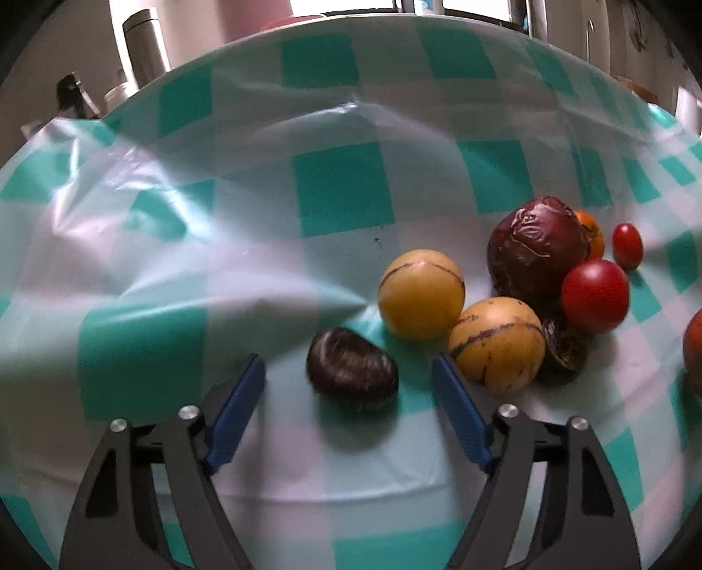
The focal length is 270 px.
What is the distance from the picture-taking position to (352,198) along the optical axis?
0.522 ft

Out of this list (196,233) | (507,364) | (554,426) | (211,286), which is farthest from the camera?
(196,233)

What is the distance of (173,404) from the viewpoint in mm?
83

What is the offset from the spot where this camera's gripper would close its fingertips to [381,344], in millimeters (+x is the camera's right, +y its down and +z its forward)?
(17, -6, 9)

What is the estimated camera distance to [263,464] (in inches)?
3.93

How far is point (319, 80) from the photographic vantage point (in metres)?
0.151

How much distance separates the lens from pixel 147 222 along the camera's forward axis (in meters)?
0.121

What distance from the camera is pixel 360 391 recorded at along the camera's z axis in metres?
0.105

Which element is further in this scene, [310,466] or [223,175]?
[223,175]

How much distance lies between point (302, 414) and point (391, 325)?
61 millimetres

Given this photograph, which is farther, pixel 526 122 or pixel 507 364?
pixel 526 122

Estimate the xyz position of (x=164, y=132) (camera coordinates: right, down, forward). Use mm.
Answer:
(-147, -125, 152)

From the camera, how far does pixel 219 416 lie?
0.072 metres

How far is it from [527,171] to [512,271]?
0.323ft

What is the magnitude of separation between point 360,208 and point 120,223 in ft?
0.475

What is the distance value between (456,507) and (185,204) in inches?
8.62

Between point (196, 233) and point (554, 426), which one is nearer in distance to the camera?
point (554, 426)

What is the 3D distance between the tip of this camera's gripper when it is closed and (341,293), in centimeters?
3.8

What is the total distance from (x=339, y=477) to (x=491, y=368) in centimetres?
7.9

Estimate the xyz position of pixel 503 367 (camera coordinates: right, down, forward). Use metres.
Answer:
(0.060, 0.030, 0.090)

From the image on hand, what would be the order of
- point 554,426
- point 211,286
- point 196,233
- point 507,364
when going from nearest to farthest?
1. point 554,426
2. point 507,364
3. point 211,286
4. point 196,233

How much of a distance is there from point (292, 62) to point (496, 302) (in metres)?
0.207

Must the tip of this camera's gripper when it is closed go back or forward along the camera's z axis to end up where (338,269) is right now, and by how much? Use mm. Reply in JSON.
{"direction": "forward", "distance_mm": 25}

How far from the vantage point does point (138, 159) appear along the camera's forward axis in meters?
0.145

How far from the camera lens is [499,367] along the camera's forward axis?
0.091 metres

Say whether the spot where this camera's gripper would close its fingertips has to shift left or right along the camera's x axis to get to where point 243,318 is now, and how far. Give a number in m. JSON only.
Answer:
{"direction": "left", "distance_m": 0.045}

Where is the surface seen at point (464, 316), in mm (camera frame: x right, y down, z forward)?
(50, 12, 108)
